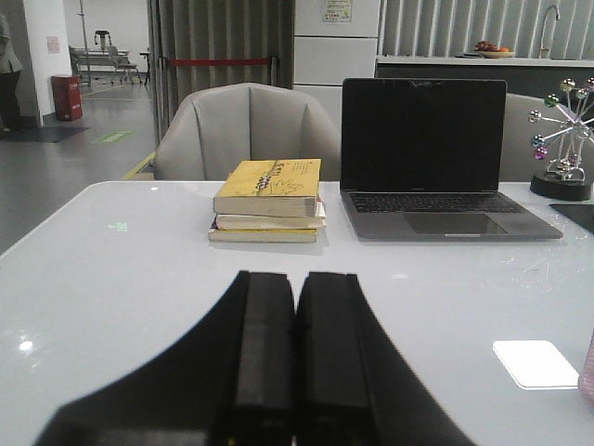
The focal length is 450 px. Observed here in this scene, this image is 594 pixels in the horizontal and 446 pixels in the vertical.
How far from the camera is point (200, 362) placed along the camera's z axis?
0.252 ft

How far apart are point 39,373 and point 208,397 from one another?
1.307 feet

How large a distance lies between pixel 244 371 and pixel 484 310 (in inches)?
18.60

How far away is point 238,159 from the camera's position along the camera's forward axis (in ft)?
3.93

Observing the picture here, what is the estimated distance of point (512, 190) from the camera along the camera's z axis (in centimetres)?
90.0

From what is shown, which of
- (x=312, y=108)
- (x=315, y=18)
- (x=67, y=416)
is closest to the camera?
(x=67, y=416)

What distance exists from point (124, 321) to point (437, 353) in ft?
1.01

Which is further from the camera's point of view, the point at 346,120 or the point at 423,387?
the point at 346,120

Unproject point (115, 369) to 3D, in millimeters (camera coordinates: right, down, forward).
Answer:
(-157, 144, 395)

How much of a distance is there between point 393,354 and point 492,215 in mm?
719

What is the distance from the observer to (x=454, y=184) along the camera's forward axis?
33.65 inches

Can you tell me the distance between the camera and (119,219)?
2.363 ft

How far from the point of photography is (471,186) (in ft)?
2.81

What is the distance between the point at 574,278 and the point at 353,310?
1.890ft

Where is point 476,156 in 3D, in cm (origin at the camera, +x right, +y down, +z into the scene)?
(33.2, -8.5, 84.9)

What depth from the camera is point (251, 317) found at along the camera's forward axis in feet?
0.31

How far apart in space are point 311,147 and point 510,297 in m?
0.72

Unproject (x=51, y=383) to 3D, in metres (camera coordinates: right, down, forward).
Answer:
(-0.203, 0.149, 0.378)

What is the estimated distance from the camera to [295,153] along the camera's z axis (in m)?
1.19

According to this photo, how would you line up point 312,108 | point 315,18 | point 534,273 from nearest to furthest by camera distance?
point 534,273 < point 312,108 < point 315,18

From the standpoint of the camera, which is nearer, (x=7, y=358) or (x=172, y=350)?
(x=172, y=350)

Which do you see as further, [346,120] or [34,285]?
[346,120]

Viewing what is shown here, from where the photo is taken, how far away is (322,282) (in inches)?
4.33
